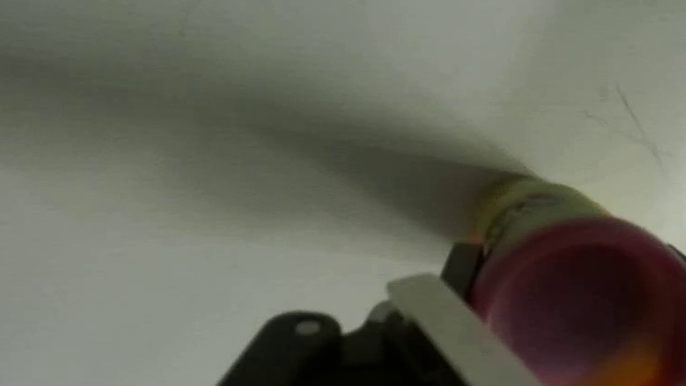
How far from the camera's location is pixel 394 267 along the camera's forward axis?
253mm

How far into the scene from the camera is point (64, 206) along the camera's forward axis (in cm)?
26.1

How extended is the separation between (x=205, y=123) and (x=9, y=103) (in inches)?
2.65

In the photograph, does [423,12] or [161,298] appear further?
[161,298]

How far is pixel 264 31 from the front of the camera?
238mm

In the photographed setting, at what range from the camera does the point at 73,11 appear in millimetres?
244

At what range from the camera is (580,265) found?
135 mm

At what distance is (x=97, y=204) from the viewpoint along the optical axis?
0.852 ft

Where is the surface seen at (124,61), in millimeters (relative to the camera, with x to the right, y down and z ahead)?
(-74, -46, 246)

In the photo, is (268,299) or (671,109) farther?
(268,299)

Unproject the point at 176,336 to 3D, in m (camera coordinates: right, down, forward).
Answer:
(-0.062, 0.055, 0.269)

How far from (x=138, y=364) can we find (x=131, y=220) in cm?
5.8

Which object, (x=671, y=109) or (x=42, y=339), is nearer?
(x=671, y=109)

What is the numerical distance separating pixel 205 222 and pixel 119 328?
5.5 centimetres

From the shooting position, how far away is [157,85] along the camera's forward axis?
247mm

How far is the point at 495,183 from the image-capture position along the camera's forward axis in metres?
0.241

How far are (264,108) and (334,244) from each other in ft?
0.182

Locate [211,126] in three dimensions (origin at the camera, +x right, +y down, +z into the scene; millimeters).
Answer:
(-46, -24, 248)

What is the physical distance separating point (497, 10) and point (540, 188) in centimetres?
6.3

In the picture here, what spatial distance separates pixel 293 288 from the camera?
0.852 feet

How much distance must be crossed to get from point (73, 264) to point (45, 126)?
0.051 meters
